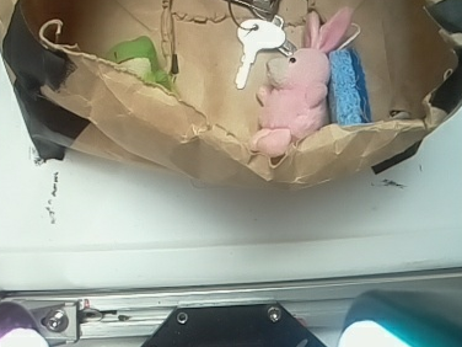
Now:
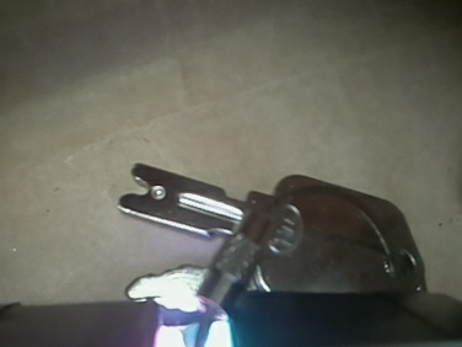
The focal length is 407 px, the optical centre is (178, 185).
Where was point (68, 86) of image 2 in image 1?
out of view
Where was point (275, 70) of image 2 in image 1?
out of view
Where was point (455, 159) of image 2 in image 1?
out of view
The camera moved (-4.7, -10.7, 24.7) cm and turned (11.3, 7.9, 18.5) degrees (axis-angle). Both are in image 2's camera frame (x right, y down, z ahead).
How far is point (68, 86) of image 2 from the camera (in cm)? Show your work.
Same point in image 1: out of view, so can't triangulate
Depth ≈ 7.1 cm
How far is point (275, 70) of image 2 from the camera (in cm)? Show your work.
Same point in image 1: out of view, so can't triangulate
Depth ≈ 7.7 cm
